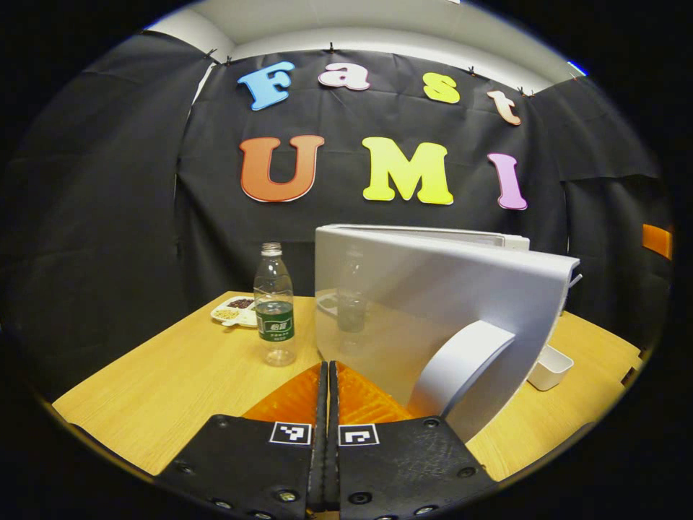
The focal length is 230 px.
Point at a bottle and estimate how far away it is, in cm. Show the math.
Pixel: (274, 307)
Edge pixels: (253, 305), (293, 303)
Span in pixels = sqrt((293 - 253)^2 + (305 - 303)^2) = 40 px
Actual span ≈ 5.9 cm
Distance from the camera = focal length * actual span / span in pixels = 230 * 5.9 / 40 = 33.9 cm
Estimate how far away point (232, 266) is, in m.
0.73
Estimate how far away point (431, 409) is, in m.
0.10
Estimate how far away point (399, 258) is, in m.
0.17
